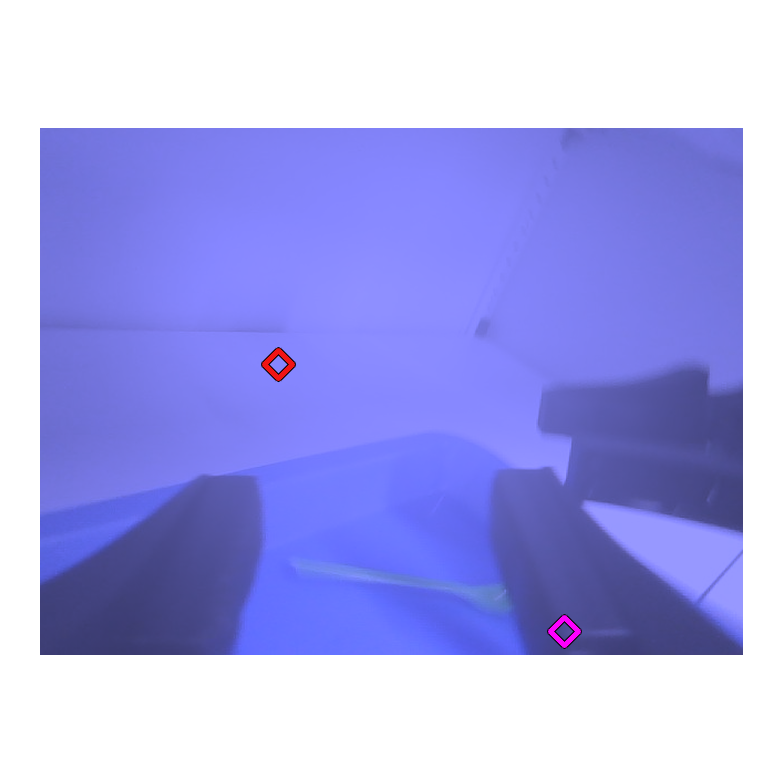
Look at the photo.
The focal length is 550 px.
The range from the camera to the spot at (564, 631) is 6.6 cm.
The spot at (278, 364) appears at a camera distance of 41.7 cm.
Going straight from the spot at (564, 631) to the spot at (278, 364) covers 36.9 cm.
